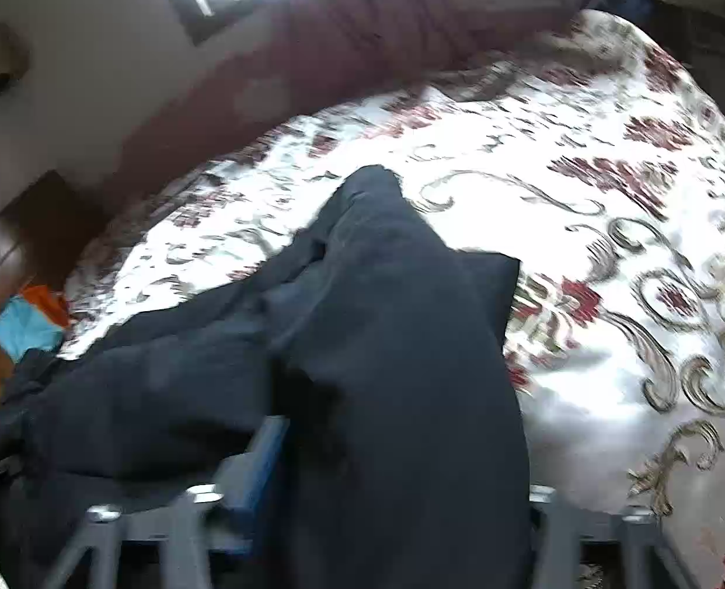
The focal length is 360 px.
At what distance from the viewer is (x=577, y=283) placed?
204 millimetres

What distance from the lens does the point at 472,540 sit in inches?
2.91

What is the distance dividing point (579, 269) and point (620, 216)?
10.7 cm

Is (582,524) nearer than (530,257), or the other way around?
(582,524)

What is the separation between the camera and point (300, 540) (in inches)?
3.74

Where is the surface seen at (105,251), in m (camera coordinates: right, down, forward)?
(-1.007, -0.200, 1.164)

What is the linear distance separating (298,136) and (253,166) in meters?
0.145

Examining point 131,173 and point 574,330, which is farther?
point 131,173

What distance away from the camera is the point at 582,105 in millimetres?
569

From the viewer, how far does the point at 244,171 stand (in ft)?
2.969

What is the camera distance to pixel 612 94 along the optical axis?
22.56 inches

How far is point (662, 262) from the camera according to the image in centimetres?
21.6

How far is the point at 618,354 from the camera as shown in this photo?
0.164 metres

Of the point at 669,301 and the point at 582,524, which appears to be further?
the point at 669,301

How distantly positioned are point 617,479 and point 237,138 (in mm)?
1422

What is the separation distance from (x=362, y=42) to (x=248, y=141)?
0.553 m

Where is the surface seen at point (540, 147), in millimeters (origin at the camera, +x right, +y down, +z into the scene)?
(218, -189, 387)

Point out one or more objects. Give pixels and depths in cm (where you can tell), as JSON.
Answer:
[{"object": "bedspread", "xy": [656, 289], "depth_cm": 19.5}, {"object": "garment", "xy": [149, 394]}]
